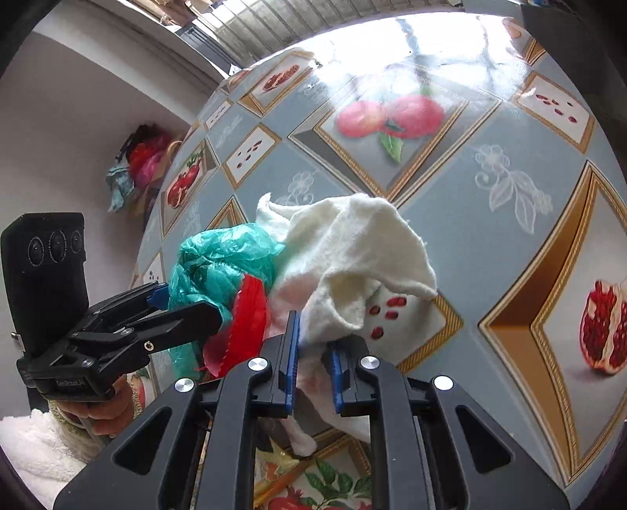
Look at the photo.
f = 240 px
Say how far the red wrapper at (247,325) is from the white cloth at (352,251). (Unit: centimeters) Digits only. 6.4
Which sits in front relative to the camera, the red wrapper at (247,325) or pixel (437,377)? pixel (437,377)
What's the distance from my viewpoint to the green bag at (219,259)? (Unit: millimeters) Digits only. 129
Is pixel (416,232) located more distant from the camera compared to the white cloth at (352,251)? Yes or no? Yes.
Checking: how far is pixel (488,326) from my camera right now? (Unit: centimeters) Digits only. 8.5
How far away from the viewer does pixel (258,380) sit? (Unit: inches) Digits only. 2.7
